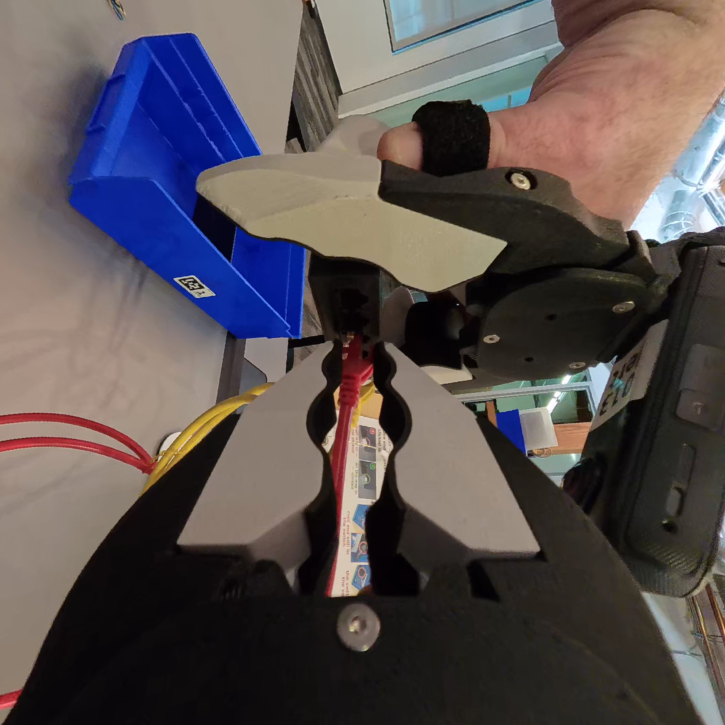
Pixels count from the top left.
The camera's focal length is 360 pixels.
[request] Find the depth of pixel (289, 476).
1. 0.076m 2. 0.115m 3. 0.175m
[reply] 1. 0.076m
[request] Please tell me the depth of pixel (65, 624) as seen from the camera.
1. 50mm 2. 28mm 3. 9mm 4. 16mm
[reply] 1. 50mm
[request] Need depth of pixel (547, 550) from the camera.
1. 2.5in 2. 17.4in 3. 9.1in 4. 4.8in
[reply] 1. 2.5in
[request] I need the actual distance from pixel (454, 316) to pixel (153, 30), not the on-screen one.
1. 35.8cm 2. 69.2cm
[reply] 2. 69.2cm
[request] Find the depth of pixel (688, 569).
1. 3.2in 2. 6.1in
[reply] 1. 3.2in
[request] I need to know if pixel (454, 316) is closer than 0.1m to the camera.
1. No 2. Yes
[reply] 1. No
